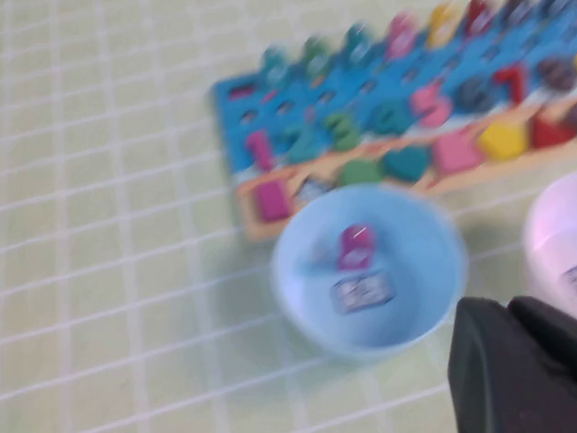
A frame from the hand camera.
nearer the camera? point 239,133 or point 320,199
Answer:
point 320,199
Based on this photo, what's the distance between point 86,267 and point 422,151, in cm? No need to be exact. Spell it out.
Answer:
twenty-seven centimetres
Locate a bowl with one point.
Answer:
426,271
